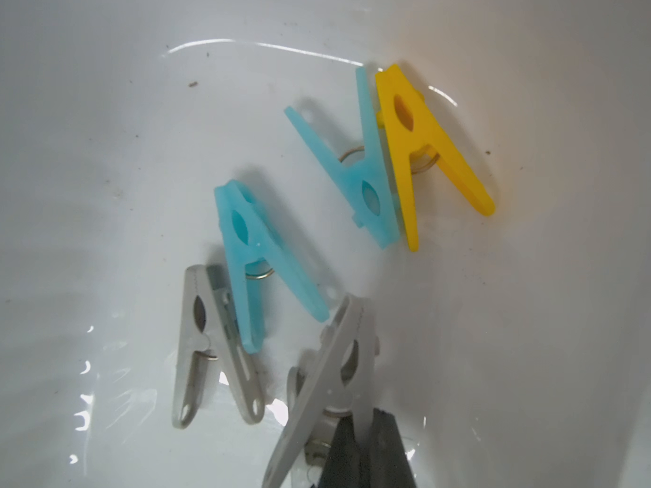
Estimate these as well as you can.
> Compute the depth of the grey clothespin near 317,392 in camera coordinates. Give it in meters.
0.089
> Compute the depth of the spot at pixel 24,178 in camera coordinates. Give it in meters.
0.110
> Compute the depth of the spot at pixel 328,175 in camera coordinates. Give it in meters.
0.109
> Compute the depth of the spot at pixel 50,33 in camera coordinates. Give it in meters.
0.107
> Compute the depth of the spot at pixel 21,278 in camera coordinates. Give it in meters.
0.113
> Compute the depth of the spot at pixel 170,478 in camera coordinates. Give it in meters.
0.120
